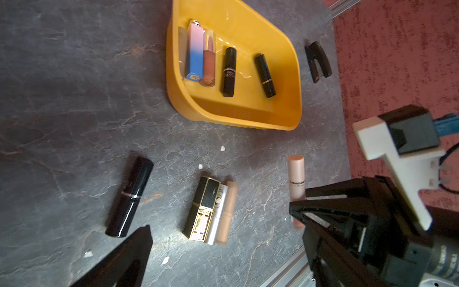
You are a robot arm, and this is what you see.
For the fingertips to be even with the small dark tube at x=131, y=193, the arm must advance 66mm.
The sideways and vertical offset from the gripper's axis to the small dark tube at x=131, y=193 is 101mm to the left and 33mm down.
